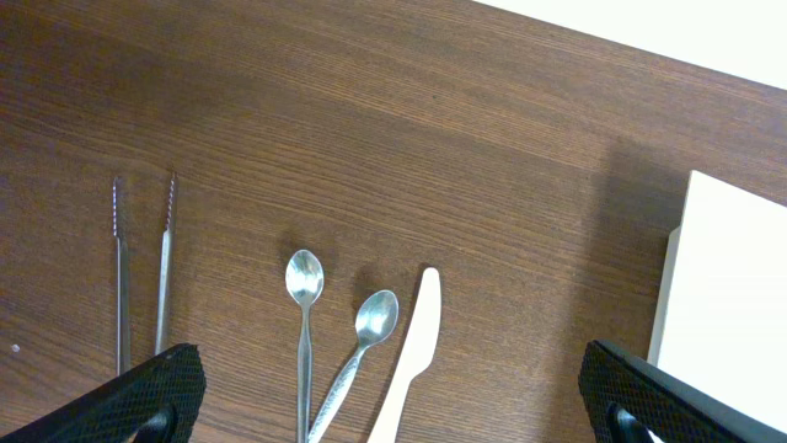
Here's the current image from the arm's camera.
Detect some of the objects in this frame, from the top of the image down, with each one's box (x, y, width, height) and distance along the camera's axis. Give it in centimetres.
1. white box: [648, 171, 139, 262]; 28.6 cm
2. thin metal tool: [155, 172, 23, 182]; 30.3 cm
3. thin metal tool: [113, 177, 19, 198]; 27.4 cm
4. metal spoon: [285, 250, 38, 193]; 28.4 cm
5. white plastic knife: [368, 268, 73, 175]; 29.6 cm
6. metal spoon: [309, 290, 89, 153]; 28.4 cm

